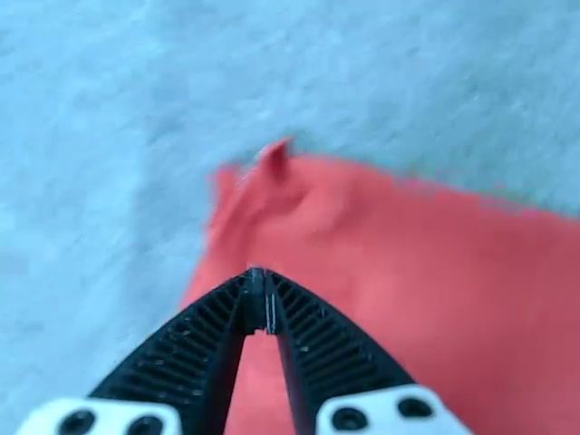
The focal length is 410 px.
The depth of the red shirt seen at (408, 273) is 18.8 centimeters.
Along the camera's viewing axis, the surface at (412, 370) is 19.0 centimeters out.
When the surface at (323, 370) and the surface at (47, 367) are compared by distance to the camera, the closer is the surface at (323, 370).
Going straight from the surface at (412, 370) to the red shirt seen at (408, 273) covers 4.5 centimeters.
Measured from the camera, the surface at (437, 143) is 19.1 centimeters away.
